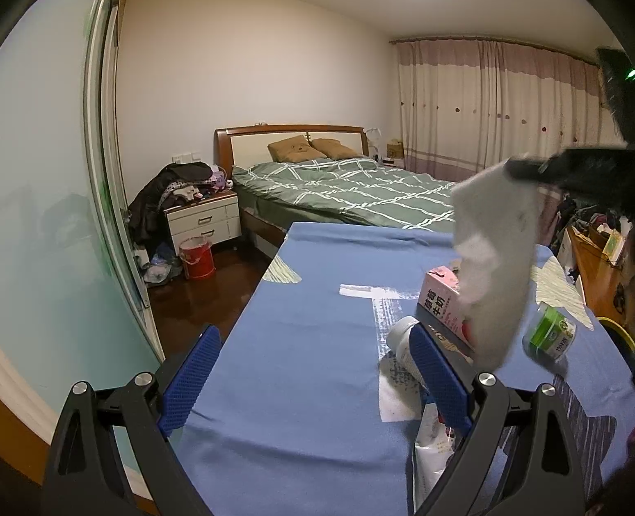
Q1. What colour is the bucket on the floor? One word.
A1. Red

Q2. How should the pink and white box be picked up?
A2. Grip its sides gently, without crushing it.

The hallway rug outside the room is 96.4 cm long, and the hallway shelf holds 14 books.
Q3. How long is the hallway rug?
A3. The hallway rug is 96.4 cm long.

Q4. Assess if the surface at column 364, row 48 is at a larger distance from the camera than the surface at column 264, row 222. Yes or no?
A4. yes

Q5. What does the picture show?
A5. A bedroom seen from a gripper's camera, with a cloth-covered table holding small items in front of a bed, a nightstand and curtains.

